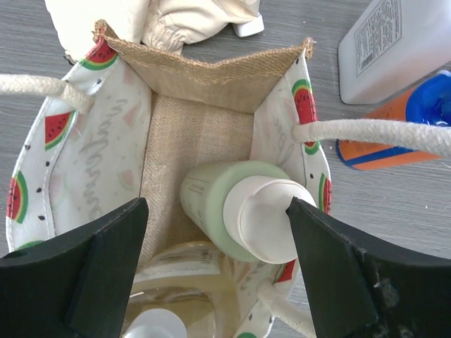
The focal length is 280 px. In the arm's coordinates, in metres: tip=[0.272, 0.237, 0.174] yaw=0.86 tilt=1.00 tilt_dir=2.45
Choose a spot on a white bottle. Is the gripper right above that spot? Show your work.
White bottle: pixel (398, 41)
Spot straight below the gripper: (219, 205)
Offset right in the image ≈ 0.135 m
Offset up in the image ≈ 0.123 m
Image right, in the arm's axes = (cos(yaw), sin(yaw)) = (cos(0.86), sin(0.86)) = (0.652, 0.758)
Image up, in the arm's axes = (-sin(yaw), cos(yaw)) = (-0.758, 0.652)
Move = offset right * image right + offset up * image up = 0.135 * (0.652, 0.758) + 0.123 * (-0.758, 0.652) = (-0.005, 0.183) m
Goal = tip + move = (0.272, 0.237) + (-0.005, 0.183) = (0.267, 0.420) m
Distance to move = sqrt((-0.005)^2 + 0.183^2) = 0.183 m
Lined up (within 0.02 m)? 0.183 >= 0.02, so no
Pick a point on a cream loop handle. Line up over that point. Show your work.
Cream loop handle: pixel (41, 86)
Spot straight below the gripper: (219, 205)
Offset right in the image ≈ -0.105 m
Offset up in the image ≈ 0.070 m
Image right, in the arm's axes = (cos(yaw), sin(yaw)) = (cos(0.86), sin(0.86)) = (0.652, 0.758)
Image up, in the arm's axes = (-sin(yaw), cos(yaw)) = (-0.758, 0.652)
Move = offset right * image right + offset up * image up = -0.105 * (0.652, 0.758) + 0.070 * (-0.758, 0.652) = (-0.122, -0.034) m
Goal = tip + move = (0.272, 0.237) + (-0.122, -0.034) = (0.150, 0.203) m
Distance to move = sqrt((-0.122)^2 + (-0.034)^2) = 0.127 m
Lined up before the move (within 0.02 m)? 0.127 >= 0.02, so no
